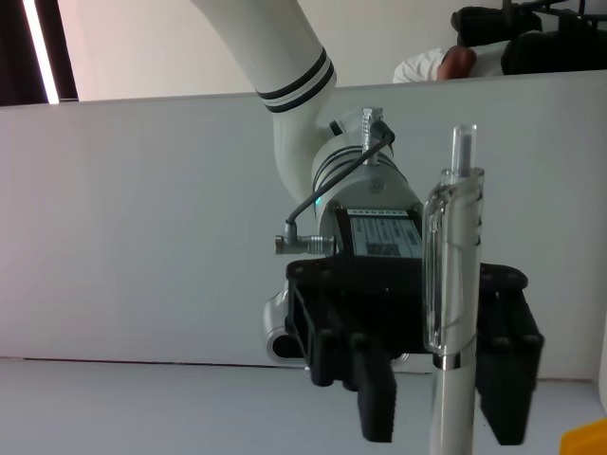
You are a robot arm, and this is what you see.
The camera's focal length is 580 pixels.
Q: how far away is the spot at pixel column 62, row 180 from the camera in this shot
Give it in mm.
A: 820 mm or so.
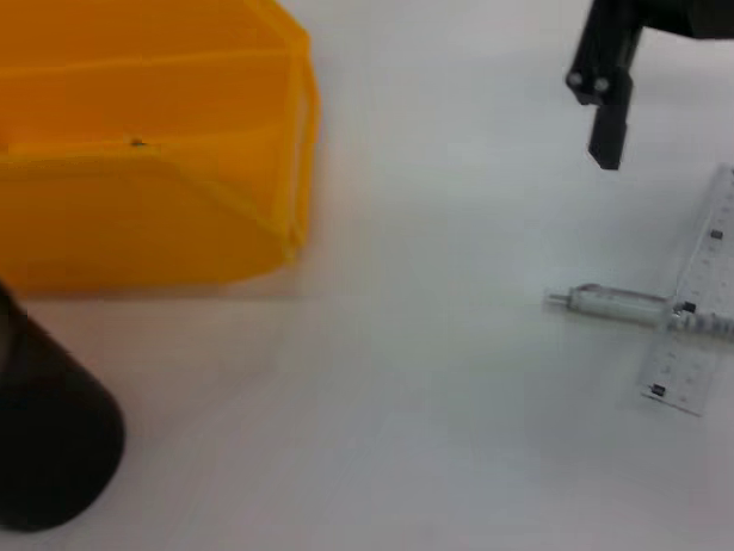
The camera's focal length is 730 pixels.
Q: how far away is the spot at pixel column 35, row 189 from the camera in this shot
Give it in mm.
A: 320 mm or so.
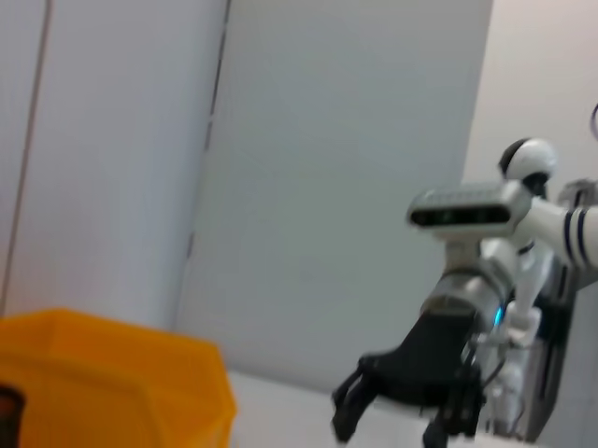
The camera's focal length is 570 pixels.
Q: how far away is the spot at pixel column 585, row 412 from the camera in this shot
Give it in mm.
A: 1923 mm or so.
